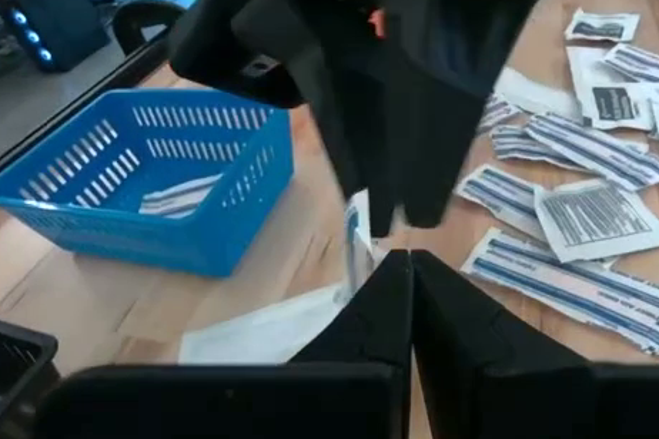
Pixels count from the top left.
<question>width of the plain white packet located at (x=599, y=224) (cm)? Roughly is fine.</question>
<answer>5</answer>
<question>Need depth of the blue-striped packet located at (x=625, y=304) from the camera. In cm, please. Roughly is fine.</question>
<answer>19</answer>
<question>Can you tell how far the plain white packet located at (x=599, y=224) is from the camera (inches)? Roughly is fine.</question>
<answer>9</answer>
